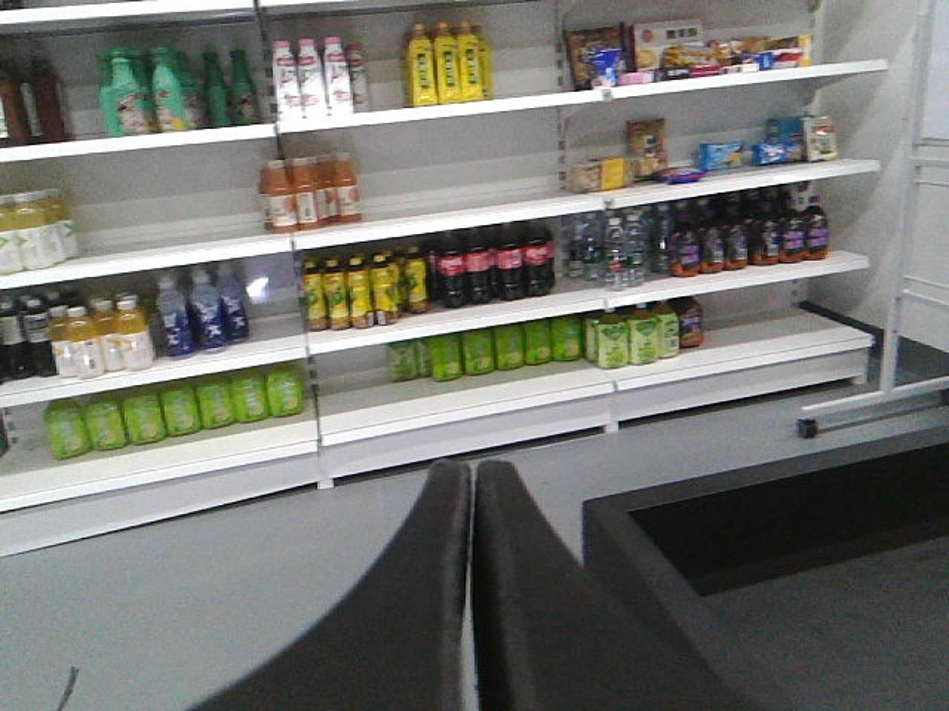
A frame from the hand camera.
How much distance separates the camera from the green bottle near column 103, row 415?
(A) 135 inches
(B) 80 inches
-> B
